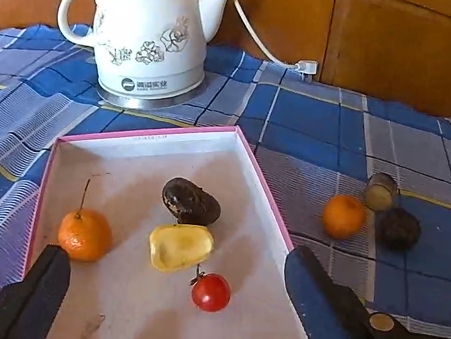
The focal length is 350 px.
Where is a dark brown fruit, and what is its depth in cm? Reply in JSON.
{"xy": [193, 206], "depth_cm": 26.7}
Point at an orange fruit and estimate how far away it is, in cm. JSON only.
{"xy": [343, 211], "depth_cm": 26.7}
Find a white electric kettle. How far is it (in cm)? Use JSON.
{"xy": [151, 32], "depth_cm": 38.6}
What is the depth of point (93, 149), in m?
0.35
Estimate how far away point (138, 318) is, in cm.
22.1
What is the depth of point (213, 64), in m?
0.56
